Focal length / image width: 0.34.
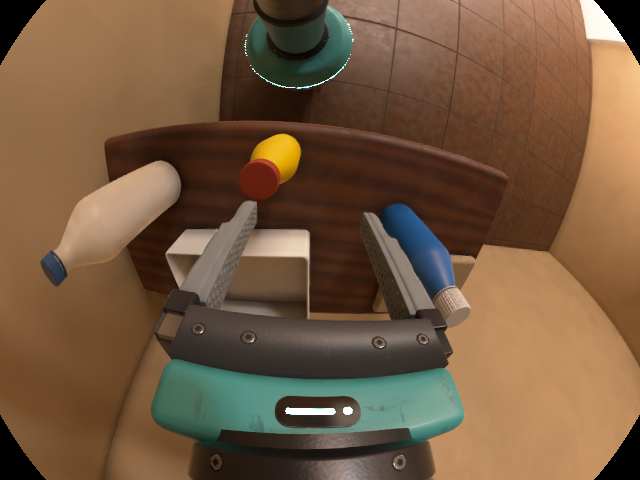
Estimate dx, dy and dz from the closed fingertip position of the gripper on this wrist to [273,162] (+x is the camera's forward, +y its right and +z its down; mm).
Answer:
(19, -34, -51)

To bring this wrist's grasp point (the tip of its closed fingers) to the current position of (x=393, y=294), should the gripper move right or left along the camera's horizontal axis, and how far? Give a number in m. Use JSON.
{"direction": "right", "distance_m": 0.044}

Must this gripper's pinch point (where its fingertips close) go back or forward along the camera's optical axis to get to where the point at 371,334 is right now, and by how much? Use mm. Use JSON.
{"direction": "back", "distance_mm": 107}

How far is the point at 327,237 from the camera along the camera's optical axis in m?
0.39

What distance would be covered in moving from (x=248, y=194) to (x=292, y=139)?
13.9 centimetres

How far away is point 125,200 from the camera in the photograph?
0.622ft

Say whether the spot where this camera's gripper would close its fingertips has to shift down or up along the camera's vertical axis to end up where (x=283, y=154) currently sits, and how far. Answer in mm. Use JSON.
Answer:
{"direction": "up", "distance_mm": 68}

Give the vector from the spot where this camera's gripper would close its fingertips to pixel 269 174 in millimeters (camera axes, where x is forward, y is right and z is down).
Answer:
(0, -32, -34)

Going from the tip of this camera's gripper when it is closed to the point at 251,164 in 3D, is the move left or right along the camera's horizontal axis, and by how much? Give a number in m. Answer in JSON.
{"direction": "left", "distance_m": 0.046}

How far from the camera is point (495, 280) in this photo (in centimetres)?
101.1

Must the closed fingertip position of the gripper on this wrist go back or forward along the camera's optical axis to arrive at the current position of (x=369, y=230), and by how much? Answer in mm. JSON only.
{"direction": "back", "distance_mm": 21}

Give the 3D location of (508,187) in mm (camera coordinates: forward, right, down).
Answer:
(1153, 1373, -382)

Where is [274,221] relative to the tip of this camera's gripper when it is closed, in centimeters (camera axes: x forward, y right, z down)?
(19.8, -6.9, -1.3)

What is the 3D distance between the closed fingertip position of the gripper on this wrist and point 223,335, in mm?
124

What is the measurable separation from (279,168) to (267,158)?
1.5 cm

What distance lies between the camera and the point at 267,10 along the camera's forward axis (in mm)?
245

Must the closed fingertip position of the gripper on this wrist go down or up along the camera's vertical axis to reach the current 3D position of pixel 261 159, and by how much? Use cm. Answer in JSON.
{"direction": "up", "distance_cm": 4.8}

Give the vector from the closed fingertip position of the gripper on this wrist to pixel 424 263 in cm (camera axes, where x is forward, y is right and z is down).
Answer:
(6.4, 12.8, 4.5)

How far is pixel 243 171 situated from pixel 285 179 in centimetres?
7.2

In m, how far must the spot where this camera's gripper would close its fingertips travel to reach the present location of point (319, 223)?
0.20
